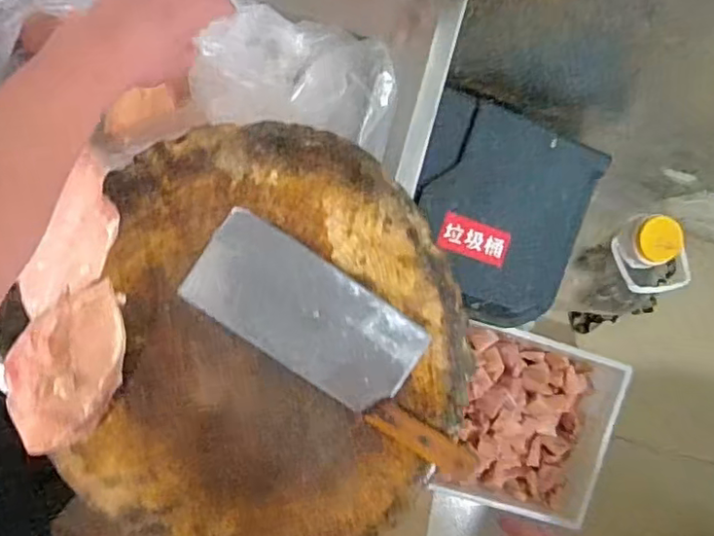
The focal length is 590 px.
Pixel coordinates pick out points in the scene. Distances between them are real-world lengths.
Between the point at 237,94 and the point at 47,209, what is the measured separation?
348 mm

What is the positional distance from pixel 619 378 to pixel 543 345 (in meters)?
0.17

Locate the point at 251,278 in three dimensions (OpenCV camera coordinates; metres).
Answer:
(-0.103, 0.012, 0.558)

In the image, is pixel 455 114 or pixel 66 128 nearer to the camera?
pixel 66 128

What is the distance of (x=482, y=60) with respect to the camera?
1.00 m

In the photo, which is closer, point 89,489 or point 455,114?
point 89,489

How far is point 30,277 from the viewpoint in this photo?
503mm

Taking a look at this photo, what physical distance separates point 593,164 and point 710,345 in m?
0.83

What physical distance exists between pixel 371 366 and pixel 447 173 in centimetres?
58.2

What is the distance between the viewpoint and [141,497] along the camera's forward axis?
20.69 inches

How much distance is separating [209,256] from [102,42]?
0.20m

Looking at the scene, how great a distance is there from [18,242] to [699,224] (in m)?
1.52

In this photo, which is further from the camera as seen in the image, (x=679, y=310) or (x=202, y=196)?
(x=679, y=310)

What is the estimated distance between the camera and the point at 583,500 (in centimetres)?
128.2

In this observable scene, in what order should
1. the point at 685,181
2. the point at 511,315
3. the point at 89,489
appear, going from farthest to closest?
the point at 685,181, the point at 511,315, the point at 89,489

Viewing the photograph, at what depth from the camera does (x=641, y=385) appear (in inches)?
68.49

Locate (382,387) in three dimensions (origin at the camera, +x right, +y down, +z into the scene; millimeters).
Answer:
(23, 118, 565)

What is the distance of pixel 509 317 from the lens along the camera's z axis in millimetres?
1045

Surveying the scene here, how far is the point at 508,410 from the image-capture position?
1.31 metres

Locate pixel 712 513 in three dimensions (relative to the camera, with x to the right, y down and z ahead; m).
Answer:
(0.755, 0.529, 1.262)

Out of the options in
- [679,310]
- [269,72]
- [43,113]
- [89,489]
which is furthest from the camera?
[679,310]

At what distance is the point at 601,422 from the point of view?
1.31 m

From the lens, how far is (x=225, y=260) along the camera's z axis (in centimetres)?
55.5
